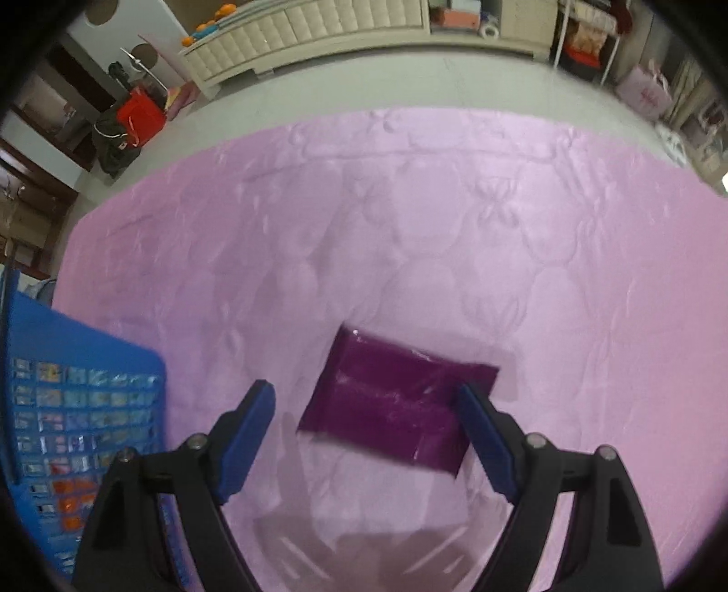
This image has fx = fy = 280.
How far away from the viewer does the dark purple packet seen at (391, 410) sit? 112 mm.
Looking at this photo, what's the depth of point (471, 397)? 98 mm.
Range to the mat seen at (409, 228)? 134 mm.
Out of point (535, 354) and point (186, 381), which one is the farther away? Point (186, 381).
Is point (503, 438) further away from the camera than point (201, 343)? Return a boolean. False
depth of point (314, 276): 136 mm.
